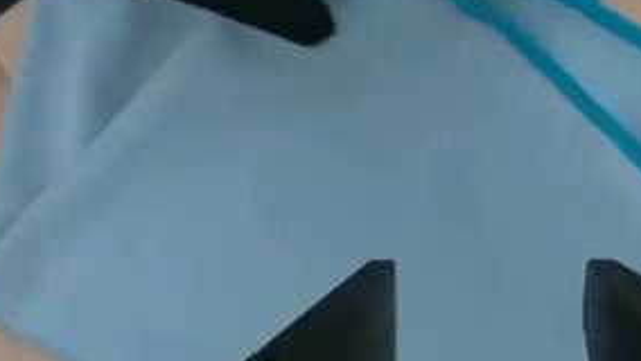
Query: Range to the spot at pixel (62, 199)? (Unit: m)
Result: 0.272 m
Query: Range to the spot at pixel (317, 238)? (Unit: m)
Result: 0.244 m
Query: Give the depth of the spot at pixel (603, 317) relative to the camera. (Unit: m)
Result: 0.092 m
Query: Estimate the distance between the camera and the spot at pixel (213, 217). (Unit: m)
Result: 0.255 m
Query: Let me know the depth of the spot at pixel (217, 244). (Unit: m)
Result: 0.254 m
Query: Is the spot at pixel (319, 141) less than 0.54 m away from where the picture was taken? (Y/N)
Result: Y
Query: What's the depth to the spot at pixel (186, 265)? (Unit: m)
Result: 0.256 m
